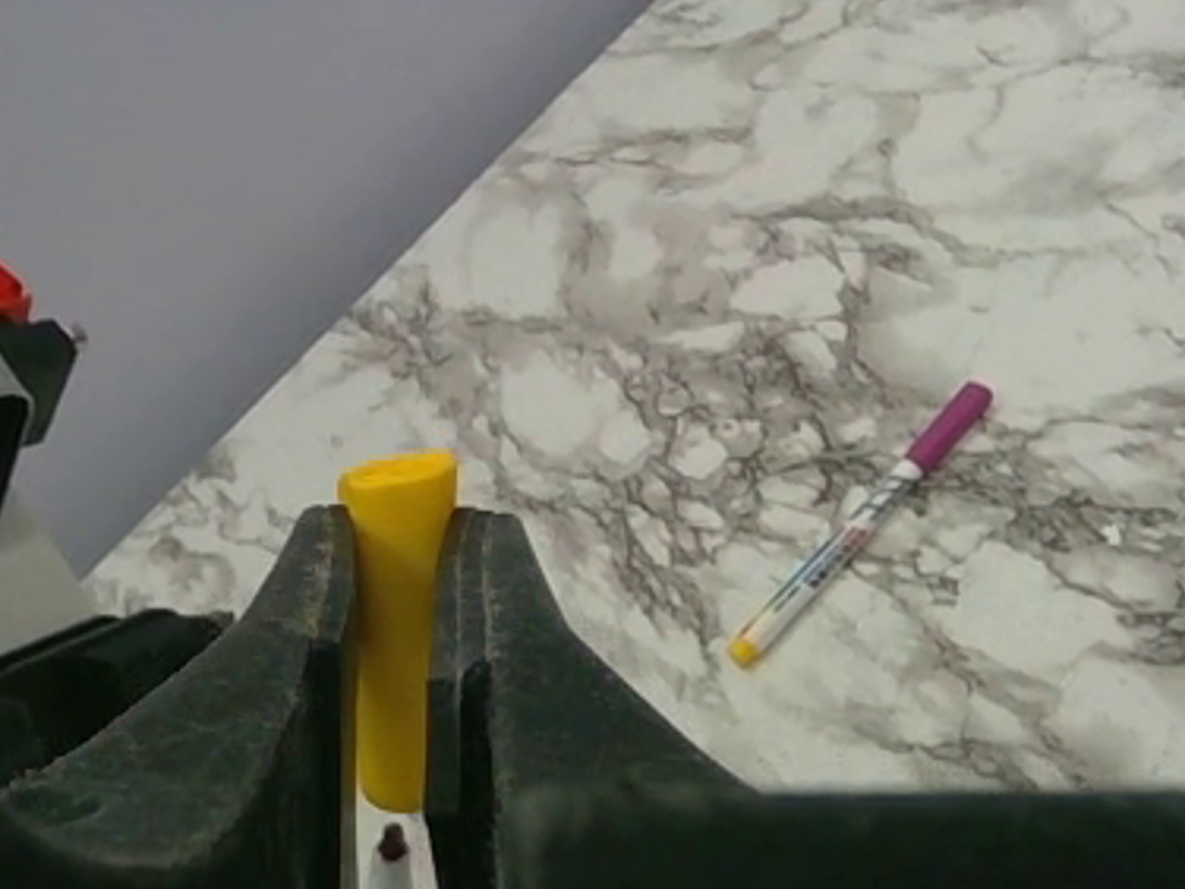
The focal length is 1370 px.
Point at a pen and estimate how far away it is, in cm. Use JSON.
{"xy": [965, 408], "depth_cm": 51.6}
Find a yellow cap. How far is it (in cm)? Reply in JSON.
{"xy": [398, 493], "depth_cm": 13.5}
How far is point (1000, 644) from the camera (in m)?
0.455
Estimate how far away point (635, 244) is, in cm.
70.7
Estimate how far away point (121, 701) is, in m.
0.210
